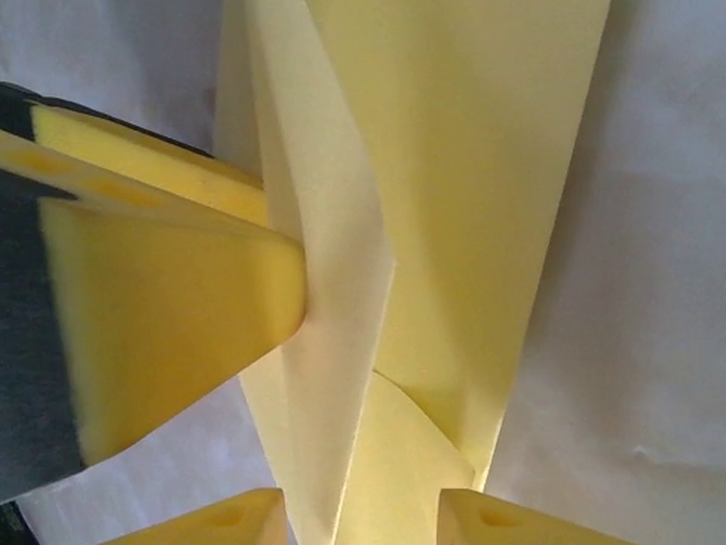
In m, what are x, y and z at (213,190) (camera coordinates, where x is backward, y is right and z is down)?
(-0.122, -0.031, -0.017)

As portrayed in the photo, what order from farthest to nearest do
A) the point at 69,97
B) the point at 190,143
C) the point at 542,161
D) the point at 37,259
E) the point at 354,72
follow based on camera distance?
the point at 69,97, the point at 190,143, the point at 354,72, the point at 542,161, the point at 37,259

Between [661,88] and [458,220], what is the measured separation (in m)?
0.036

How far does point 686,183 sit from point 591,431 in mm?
38

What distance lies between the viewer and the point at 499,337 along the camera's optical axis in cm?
9.5

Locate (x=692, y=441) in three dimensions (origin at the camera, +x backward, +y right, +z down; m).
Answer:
(-0.076, 0.044, 0.022)

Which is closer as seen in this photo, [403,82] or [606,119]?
[606,119]

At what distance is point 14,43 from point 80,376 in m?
0.245

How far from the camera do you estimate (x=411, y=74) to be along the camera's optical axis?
0.334 ft

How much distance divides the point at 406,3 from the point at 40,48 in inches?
7.58

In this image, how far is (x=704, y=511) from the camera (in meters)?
0.076

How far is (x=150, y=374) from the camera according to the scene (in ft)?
0.251

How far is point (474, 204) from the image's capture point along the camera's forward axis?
0.315 feet

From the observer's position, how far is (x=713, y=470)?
0.074 metres

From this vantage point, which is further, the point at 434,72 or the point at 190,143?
the point at 190,143

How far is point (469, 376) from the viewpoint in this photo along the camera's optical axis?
100 millimetres

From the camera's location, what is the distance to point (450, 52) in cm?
9.5

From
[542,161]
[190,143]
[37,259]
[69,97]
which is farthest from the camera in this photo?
[69,97]

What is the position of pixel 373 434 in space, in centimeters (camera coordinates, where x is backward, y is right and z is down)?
(-11.8, 0.2, 3.3)

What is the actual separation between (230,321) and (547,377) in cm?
4.9

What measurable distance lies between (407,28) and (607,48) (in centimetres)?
3.6

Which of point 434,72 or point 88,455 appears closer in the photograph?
point 88,455

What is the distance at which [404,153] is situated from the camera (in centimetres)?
10.5
